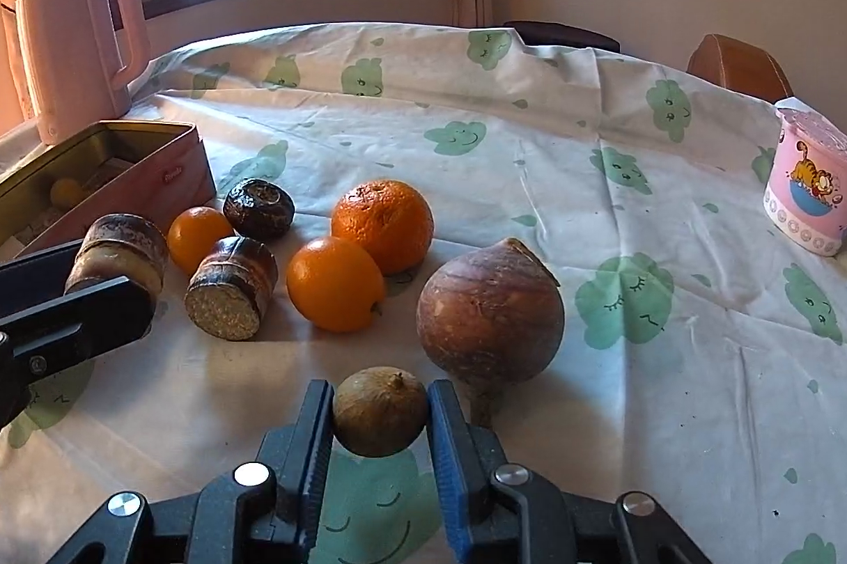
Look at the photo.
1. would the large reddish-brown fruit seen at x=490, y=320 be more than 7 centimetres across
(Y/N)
N.
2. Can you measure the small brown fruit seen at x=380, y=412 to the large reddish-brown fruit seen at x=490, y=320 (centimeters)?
They're about 4.1 centimetres apart.
